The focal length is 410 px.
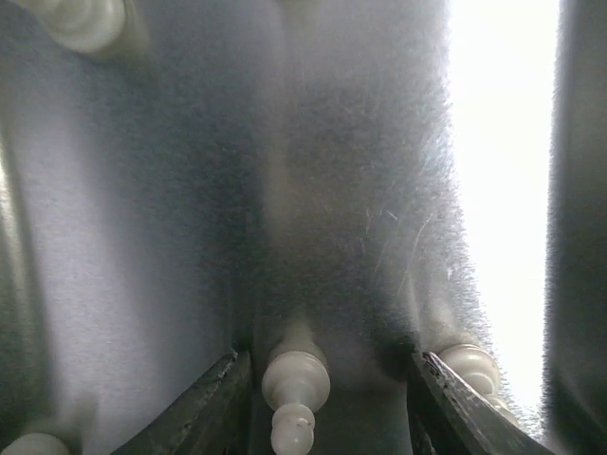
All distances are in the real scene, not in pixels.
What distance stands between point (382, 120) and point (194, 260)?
0.168 ft

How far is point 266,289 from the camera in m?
0.095

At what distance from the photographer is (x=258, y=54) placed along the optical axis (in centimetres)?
8.4

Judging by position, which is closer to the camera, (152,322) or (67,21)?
(67,21)

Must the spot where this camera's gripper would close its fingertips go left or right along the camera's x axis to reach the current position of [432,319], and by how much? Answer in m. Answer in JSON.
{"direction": "right", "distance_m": 0.025}

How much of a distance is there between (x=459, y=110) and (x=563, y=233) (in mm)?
38

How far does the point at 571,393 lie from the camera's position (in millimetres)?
99

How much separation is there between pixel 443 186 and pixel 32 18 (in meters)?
0.091

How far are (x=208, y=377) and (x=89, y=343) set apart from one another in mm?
38

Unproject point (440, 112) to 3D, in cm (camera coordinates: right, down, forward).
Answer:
(2.9, -2.4, 8.6)

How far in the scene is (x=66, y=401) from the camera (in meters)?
0.102

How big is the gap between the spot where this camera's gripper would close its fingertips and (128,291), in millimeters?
50

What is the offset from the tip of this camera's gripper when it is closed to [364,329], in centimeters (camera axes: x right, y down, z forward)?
(0.8, -1.0, 0.1)

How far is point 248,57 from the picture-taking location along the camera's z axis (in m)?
0.084

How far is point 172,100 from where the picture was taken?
3.38 inches

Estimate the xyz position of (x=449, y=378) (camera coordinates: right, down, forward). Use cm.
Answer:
(2.7, 2.8, 7.4)

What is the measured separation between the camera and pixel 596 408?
100mm

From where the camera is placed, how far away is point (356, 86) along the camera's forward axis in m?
0.085

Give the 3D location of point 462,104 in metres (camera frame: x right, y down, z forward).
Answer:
(0.034, -0.026, 0.085)

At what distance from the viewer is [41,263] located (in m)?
0.094

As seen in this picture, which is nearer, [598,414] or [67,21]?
[67,21]

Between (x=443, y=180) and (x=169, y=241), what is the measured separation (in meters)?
0.062

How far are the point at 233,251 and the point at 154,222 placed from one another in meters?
0.018

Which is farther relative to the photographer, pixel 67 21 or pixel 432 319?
pixel 432 319
